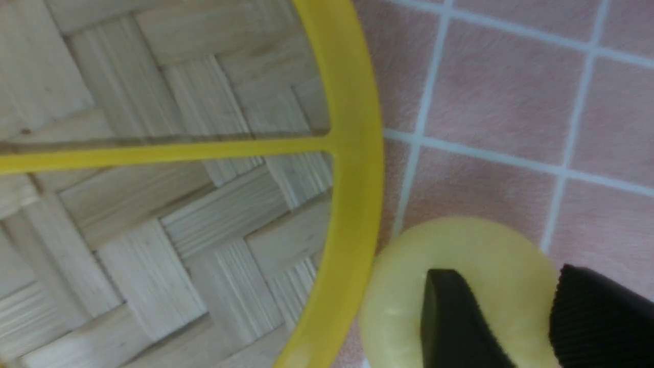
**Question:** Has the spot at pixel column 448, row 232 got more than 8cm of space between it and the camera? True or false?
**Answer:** True

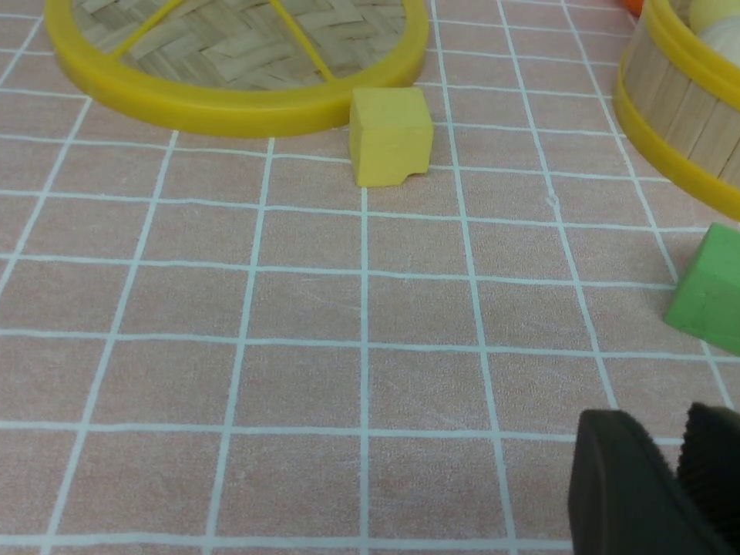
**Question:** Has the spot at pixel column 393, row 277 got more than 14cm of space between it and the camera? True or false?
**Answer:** True

